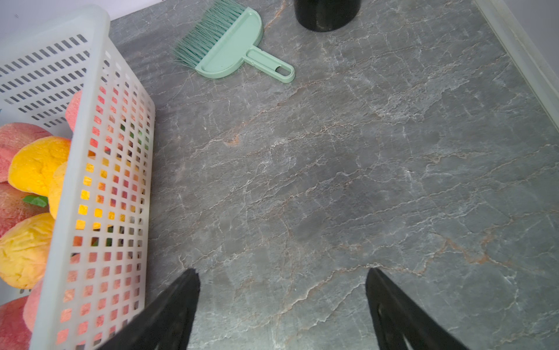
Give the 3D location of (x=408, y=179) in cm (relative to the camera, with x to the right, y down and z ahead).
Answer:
(12.3, 0.8, 18.8)

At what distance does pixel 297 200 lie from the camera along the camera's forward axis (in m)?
0.203

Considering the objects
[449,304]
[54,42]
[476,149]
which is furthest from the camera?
[54,42]

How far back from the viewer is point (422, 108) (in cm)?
20.6

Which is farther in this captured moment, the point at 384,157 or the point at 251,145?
the point at 251,145

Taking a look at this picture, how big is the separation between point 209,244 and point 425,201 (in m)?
0.216

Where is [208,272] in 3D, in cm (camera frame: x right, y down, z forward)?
(-7.3, 9.7, 20.0)

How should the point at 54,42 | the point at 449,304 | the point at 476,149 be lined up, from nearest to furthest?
the point at 449,304, the point at 476,149, the point at 54,42

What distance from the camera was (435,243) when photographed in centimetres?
16.8

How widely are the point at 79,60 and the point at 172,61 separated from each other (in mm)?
109

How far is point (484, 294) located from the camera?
15.2 cm

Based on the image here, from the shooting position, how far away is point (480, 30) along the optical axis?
218mm

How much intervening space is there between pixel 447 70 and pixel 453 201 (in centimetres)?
13.5

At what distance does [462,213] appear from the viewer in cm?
17.1

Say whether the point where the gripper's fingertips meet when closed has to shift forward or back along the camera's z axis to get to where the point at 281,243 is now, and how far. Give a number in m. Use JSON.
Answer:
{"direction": "forward", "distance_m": 0.099}

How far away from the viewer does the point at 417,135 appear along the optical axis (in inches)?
7.81

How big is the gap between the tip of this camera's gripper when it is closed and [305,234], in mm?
100

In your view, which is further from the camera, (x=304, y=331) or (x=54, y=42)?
(x=54, y=42)

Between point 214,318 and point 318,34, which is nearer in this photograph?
point 214,318

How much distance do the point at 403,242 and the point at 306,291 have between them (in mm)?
96

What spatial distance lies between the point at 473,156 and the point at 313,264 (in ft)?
0.577

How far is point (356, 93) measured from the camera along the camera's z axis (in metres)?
0.226

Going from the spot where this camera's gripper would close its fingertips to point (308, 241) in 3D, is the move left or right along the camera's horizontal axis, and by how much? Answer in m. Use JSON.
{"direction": "right", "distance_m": 0.026}

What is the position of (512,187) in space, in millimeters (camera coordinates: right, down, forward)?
(201, 14, 169)

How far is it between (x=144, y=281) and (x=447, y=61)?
1.288ft

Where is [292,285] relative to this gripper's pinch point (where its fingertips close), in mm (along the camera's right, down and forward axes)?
(10, 49, 86)

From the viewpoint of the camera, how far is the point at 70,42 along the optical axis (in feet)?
0.721
